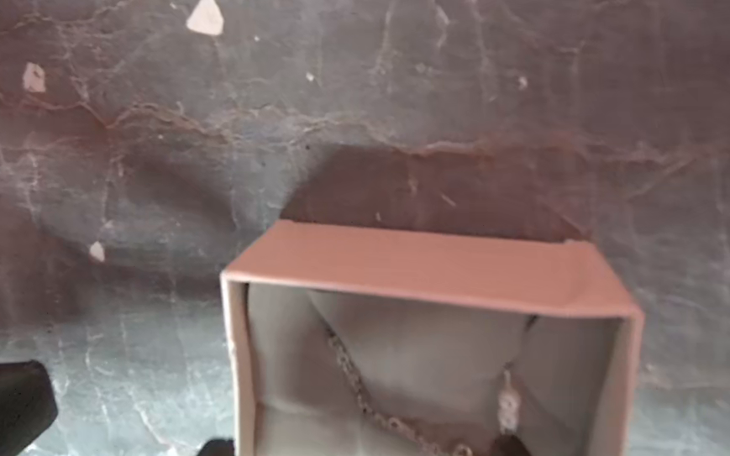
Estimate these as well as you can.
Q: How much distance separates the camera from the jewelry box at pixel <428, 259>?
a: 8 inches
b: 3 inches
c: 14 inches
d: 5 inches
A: d
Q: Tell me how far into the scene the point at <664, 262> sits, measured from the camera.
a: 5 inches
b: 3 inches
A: a
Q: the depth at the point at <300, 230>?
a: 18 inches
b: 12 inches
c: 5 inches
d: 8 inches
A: c
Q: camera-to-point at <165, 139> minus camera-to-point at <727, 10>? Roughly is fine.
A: 1 inch
